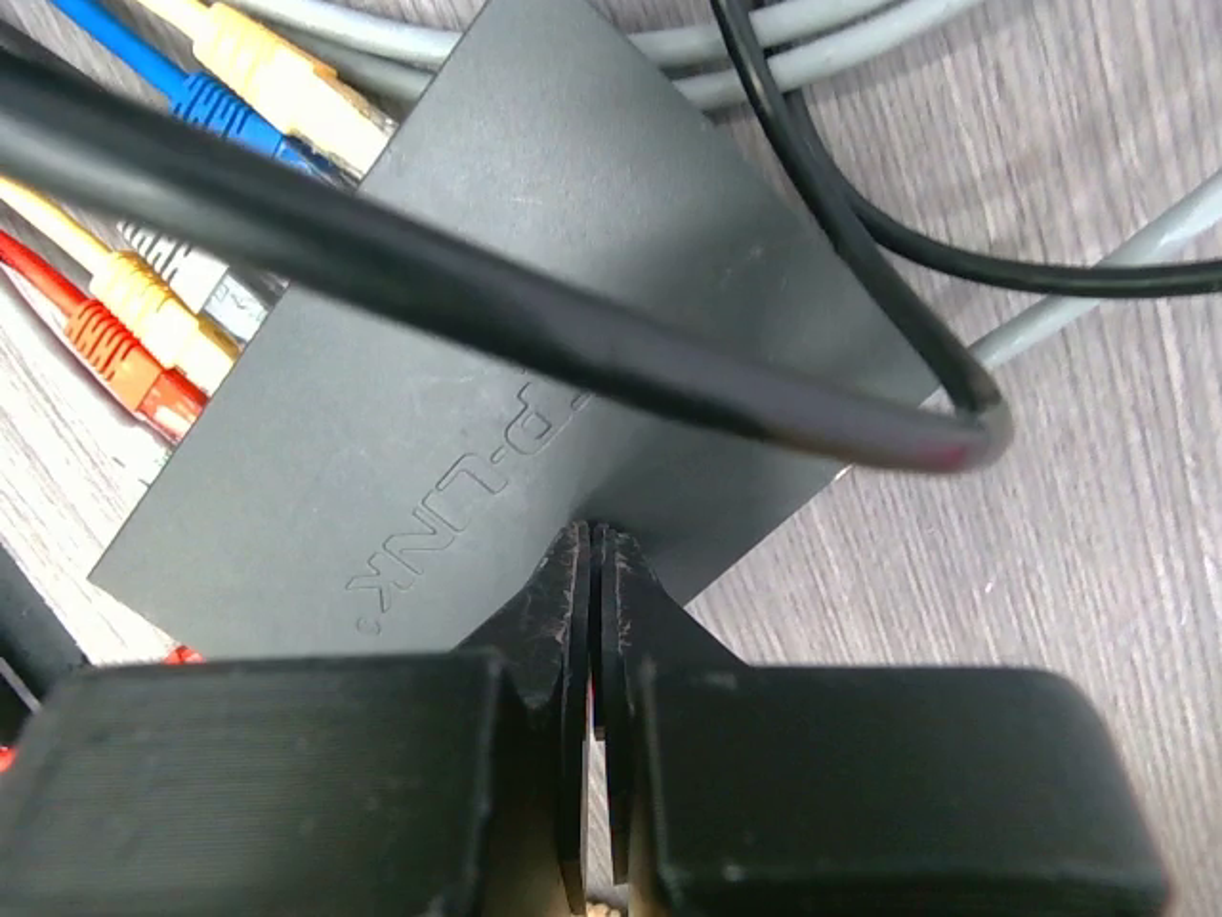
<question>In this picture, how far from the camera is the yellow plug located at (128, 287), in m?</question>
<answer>about 0.15 m</answer>
